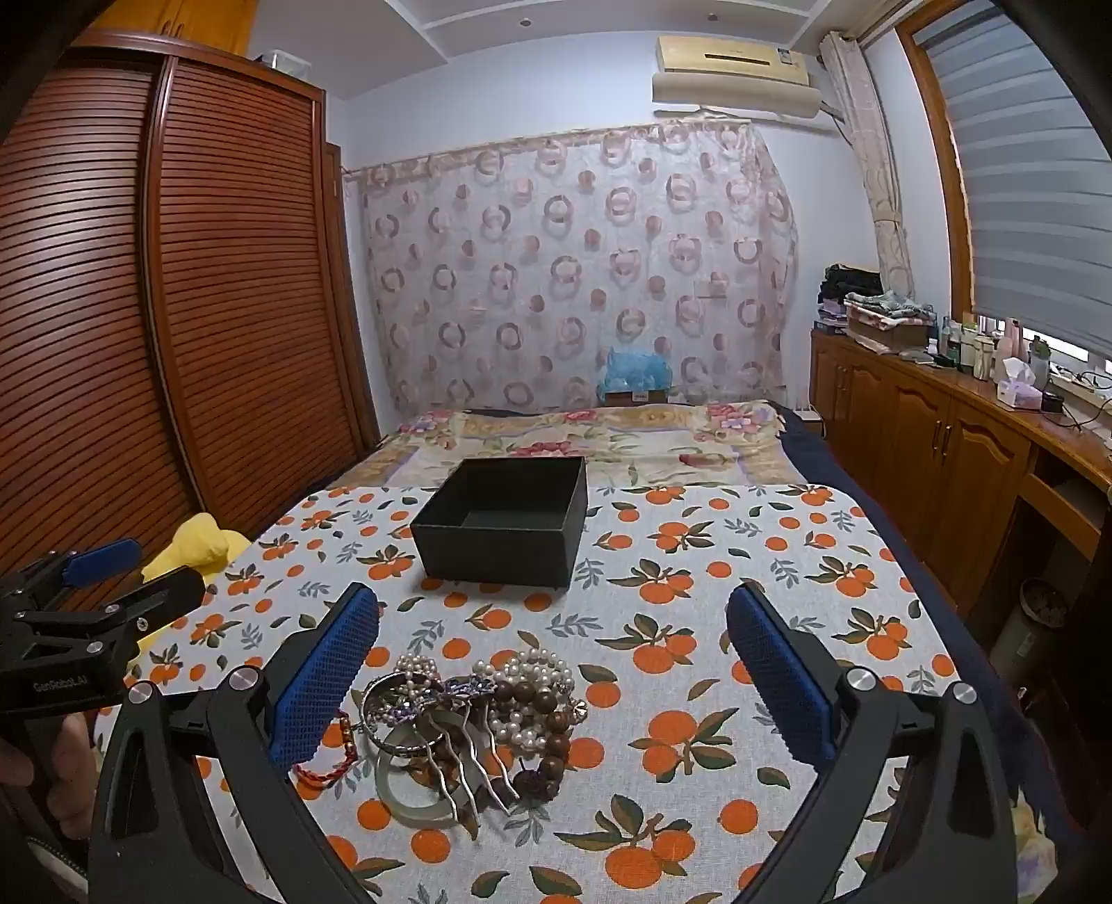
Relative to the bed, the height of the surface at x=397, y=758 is 0 mm.
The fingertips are 142 mm off the bed.
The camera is 232 mm above the bed.
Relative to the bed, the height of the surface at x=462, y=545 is 40 mm.
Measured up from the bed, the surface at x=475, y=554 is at 32 mm.
